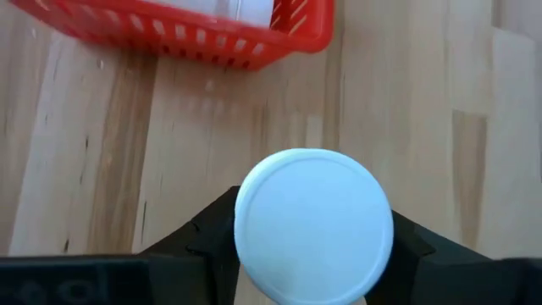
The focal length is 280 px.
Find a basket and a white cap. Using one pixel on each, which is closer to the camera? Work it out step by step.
Basket: at (158, 29), depth ≈ 10.0 cm
White cap: at (313, 228), depth ≈ 6.3 cm
Comparison: 6.3 < 10.0
Closer to the camera: white cap
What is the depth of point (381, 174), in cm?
16.0
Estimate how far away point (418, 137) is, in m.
0.17
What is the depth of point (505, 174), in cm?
18.8
